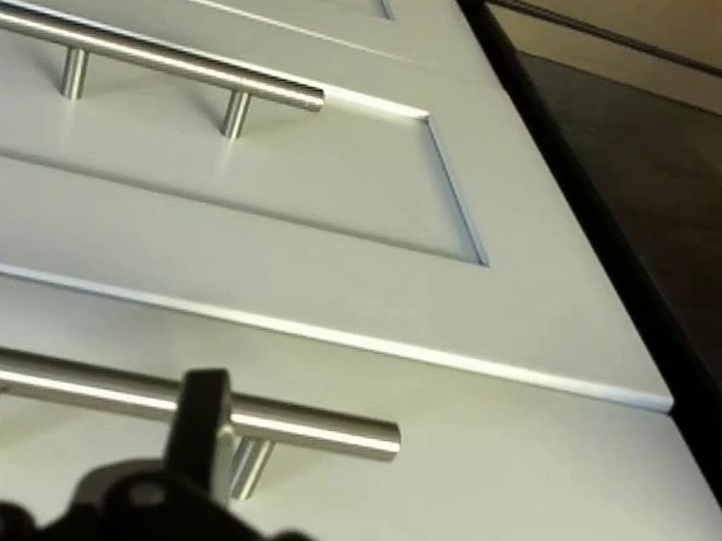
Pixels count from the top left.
I'd like the distance from the camera to point (637, 12). Answer in centimeters. No need to be exact. Tell me briefly.
Answer:
Depth: 94 cm.
If you stretched a string from point (438, 10) straight to point (409, 326), how long would it be, in centimeters? No need to be exact. Tell me briefly.
Answer:
Close to 46 cm.
Tell me which of point (409, 326) and point (199, 461) is more distant from the lens. Tell me briefly.
Answer:
That would be point (409, 326).
Is point (721, 491) nearer the camera than point (36, 70), or is it the reverse? Tell me briefly.
Answer:
It's point (721, 491).
camera to point (438, 10) distance pls
Answer in centimeters. No need to be exact. Tell me briefly.
Answer:
It's 77 cm away.
Would you say point (323, 261) sits under 60 cm away from the camera?
Answer:
Yes.
how far away is point (721, 491) from point (323, 261)
Answer in centimeters. No need to be exact. Tell me briefly.
Answer:
Roughly 18 cm in a straight line.
